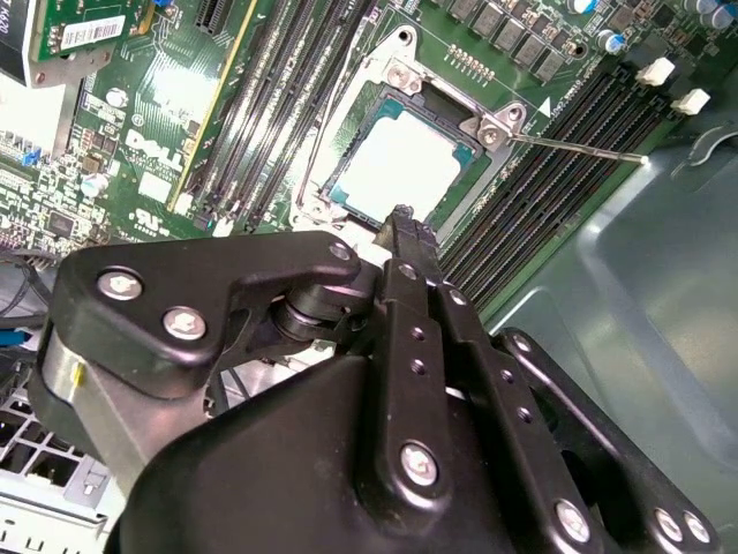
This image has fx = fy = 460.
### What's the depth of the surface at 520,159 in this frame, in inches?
8.0 in

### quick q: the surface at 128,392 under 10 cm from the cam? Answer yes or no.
yes

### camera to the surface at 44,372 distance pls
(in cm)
7.6 cm

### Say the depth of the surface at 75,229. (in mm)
230 mm

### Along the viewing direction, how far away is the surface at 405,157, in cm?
19.7 cm

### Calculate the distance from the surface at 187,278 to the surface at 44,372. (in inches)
1.1 in

